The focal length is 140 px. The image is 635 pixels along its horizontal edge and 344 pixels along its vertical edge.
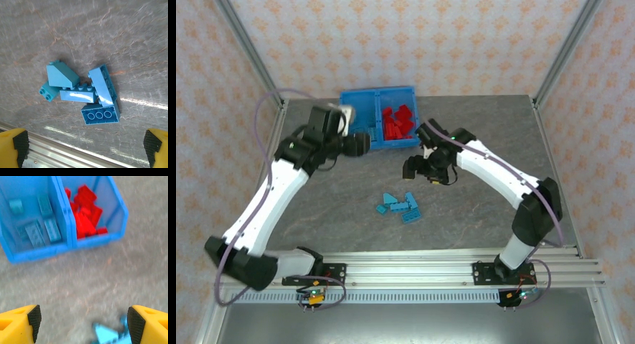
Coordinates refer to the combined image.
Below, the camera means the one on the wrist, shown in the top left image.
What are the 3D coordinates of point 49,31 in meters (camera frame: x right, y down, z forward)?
(-0.063, -0.097, 0.249)

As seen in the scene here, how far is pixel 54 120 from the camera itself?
1.052ft

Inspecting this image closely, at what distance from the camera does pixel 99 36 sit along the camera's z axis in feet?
0.713

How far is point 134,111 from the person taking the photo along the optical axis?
9.26 inches

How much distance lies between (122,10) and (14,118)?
36.7 centimetres

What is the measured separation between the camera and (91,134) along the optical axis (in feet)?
0.952

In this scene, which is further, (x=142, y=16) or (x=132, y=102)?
(x=132, y=102)

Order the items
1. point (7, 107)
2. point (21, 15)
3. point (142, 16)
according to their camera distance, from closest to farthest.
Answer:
1. point (142, 16)
2. point (21, 15)
3. point (7, 107)

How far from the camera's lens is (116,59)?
0.716 ft

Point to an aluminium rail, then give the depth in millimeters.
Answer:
(59,151), 352 millimeters

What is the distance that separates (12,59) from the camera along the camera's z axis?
1.014ft

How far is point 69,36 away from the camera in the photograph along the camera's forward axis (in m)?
0.237

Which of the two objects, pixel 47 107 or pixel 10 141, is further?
pixel 47 107

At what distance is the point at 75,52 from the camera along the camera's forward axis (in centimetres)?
24.3

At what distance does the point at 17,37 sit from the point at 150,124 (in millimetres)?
307

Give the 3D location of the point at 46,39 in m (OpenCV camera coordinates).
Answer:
(-0.071, -0.085, 0.257)

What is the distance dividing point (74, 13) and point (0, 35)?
0.184m

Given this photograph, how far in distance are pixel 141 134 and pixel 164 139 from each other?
7.56 inches
